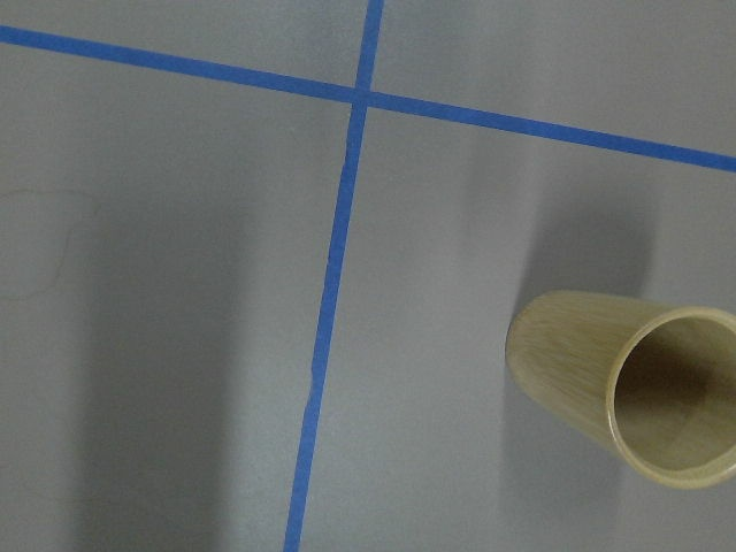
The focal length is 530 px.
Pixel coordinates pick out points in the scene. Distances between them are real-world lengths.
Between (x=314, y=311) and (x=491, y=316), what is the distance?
0.12 m

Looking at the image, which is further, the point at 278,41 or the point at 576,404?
the point at 278,41

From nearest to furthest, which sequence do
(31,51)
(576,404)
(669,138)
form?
1. (576,404)
2. (31,51)
3. (669,138)

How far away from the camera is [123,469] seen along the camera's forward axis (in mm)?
344

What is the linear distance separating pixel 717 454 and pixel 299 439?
23.5 cm

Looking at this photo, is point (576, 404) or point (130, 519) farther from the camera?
point (130, 519)

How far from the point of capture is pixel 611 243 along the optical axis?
1.191 feet

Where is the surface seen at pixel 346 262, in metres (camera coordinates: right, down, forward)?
(-0.015, -0.008, 0.349)

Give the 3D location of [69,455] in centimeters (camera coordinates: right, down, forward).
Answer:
(-19.3, 11.7, 34.1)

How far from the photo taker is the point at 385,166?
1.143 ft

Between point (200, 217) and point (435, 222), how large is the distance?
0.15m

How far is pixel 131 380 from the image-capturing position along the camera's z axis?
34.2 centimetres

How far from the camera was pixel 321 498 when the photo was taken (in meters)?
0.35

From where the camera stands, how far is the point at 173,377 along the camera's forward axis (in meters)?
0.34

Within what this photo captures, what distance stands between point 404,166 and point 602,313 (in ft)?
0.50

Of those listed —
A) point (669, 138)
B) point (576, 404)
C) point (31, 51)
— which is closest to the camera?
point (576, 404)

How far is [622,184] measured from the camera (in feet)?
1.19

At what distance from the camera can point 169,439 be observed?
1.133 ft

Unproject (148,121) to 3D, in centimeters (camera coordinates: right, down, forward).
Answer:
(-13.9, -9.7, 33.5)

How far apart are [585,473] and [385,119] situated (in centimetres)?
27.8

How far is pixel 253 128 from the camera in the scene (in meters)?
0.34

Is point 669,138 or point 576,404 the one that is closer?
point 576,404

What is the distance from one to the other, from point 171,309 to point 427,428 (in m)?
0.18
